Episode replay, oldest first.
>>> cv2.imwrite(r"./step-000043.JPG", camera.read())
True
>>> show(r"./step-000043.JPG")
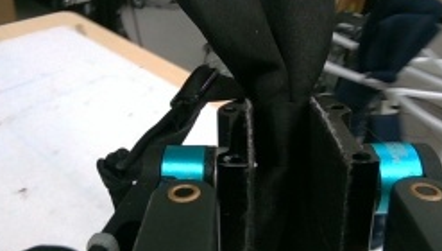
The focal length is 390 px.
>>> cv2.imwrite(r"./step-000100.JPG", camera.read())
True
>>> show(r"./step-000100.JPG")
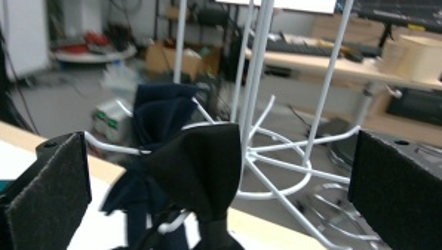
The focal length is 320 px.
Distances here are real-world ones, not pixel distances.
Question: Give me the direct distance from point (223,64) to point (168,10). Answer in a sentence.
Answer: Point (223,64) and point (168,10) sit about 74.0 cm from each other.

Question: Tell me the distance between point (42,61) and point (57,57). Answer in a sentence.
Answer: The 3D distance between point (42,61) and point (57,57) comes to 22.0 cm.

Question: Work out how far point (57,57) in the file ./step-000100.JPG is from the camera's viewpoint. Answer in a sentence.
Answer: In camera coordinates, point (57,57) in the file ./step-000100.JPG has a depth of 260.8 cm.

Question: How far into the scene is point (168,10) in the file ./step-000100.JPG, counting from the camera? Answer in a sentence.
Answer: The z-distance from the camera to point (168,10) in the file ./step-000100.JPG is 301.3 cm.

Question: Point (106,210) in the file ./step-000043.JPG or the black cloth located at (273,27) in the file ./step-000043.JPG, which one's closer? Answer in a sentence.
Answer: Of the black cloth located at (273,27) in the file ./step-000043.JPG and point (106,210) in the file ./step-000043.JPG, nearest the camera position is the black cloth located at (273,27) in the file ./step-000043.JPG.

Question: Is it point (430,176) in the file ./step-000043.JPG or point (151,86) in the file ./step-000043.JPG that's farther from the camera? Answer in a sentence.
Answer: From the camera's viewpoint, the farther of point (430,176) in the file ./step-000043.JPG and point (151,86) in the file ./step-000043.JPG is point (151,86) in the file ./step-000043.JPG.

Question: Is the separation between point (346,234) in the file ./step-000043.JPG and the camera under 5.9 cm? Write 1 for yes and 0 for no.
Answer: 0

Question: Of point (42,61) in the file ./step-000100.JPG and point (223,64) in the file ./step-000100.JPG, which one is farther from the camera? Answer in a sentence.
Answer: Between point (223,64) in the file ./step-000100.JPG and point (42,61) in the file ./step-000100.JPG, the object deeper in the scene is point (223,64) in the file ./step-000100.JPG.

